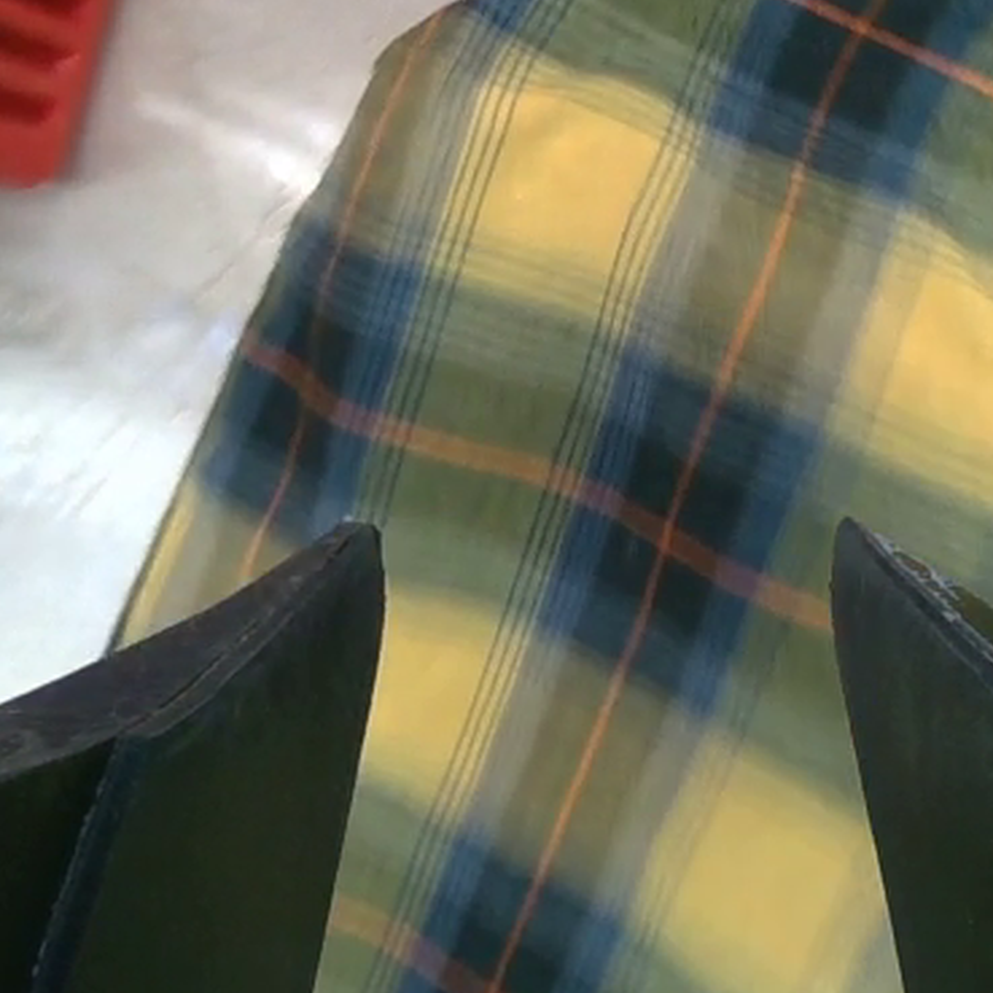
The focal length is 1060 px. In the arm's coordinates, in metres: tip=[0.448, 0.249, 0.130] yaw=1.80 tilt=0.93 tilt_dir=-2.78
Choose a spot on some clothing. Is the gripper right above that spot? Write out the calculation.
Clothing: at (924, 149)
Where the gripper would land: (681, 514)
Offset right in the image ≈ 0.055 m
Offset up in the image ≈ 0.082 m
Image right, in the arm's axes = (cos(yaw), sin(yaw)) = (cos(1.80), sin(1.80)) = (-0.227, 0.974)
Image up, in the arm's axes = (-sin(yaw), cos(yaw)) = (-0.974, -0.227)
Move = offset right · image right + offset up · image up = 0.055 · (-0.227, 0.974) + 0.082 · (-0.974, -0.227) = (-0.092, 0.035) m
Target = tip + move = (0.448, 0.249) + (-0.092, 0.035) = (0.356, 0.284) m
Length of the move = √((-0.092)² + 0.035²) = 0.098 m
Lined up (within 0.02 m)? 0.098 ≥ 0.02, so no
